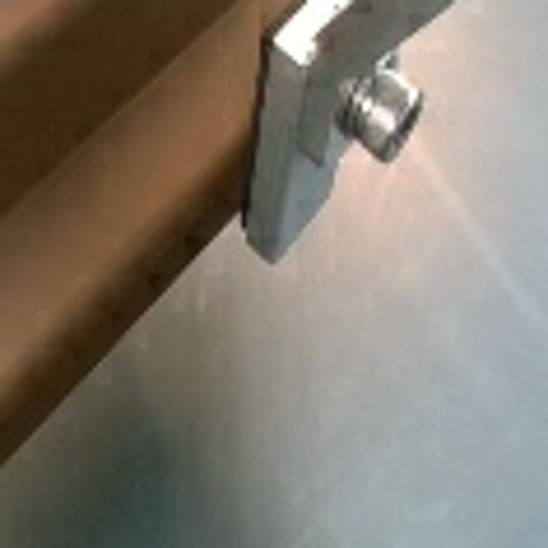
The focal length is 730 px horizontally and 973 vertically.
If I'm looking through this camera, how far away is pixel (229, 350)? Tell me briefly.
7.4 inches, roughly.
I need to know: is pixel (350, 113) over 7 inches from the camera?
No.
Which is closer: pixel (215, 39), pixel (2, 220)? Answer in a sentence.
Pixel (2, 220) is in front.
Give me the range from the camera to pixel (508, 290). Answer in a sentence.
It's roughly 8.1 inches from the lens.
